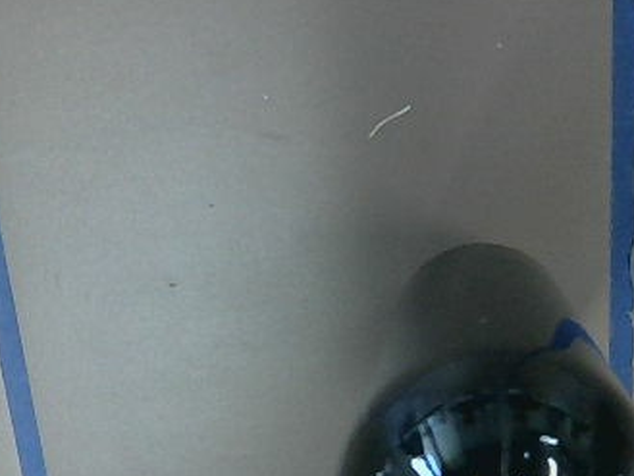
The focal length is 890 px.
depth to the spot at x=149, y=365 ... 36 centimetres
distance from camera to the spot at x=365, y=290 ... 35 centimetres
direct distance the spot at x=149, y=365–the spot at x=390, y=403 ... 19 centimetres
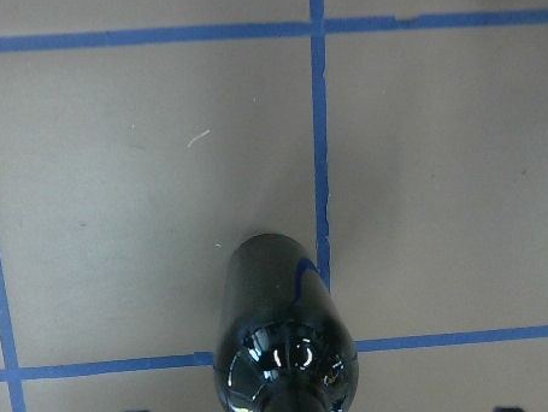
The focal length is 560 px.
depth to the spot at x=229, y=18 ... 38 centimetres
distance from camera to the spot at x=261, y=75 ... 39 centimetres
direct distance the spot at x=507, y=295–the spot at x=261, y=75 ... 25 centimetres
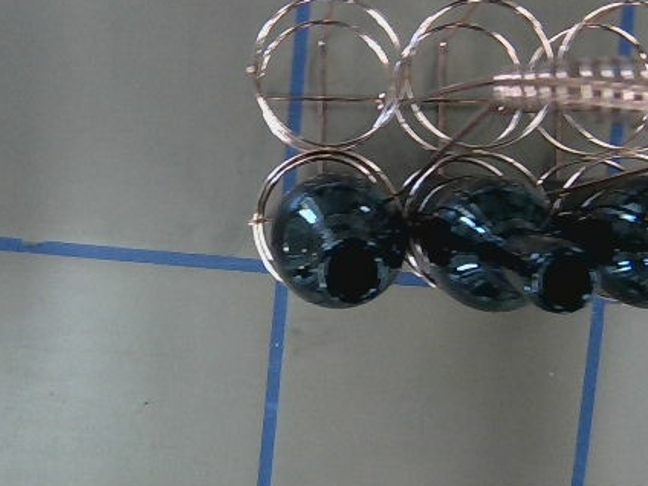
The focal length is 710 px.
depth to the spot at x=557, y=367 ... 53 centimetres
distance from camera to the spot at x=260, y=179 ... 52 centimetres
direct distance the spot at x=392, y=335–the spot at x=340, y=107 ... 17 centimetres
